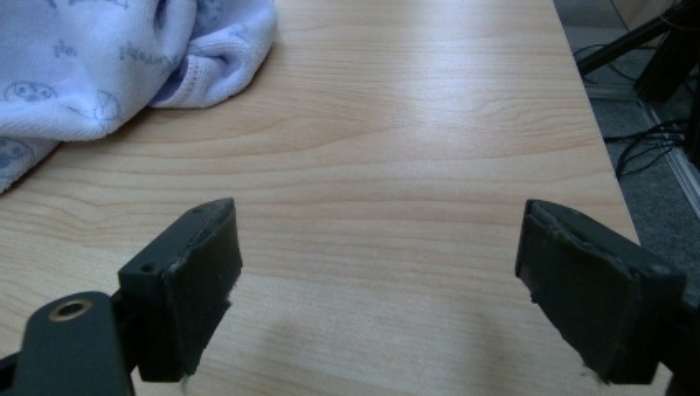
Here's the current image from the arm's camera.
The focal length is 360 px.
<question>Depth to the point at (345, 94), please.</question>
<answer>19.1 cm</answer>
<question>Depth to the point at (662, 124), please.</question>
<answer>101.9 cm</answer>
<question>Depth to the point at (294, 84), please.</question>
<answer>19.9 cm</answer>
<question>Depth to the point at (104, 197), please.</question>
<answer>15.3 cm</answer>
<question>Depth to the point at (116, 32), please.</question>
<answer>16.3 cm</answer>
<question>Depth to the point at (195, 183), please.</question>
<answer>15.5 cm</answer>
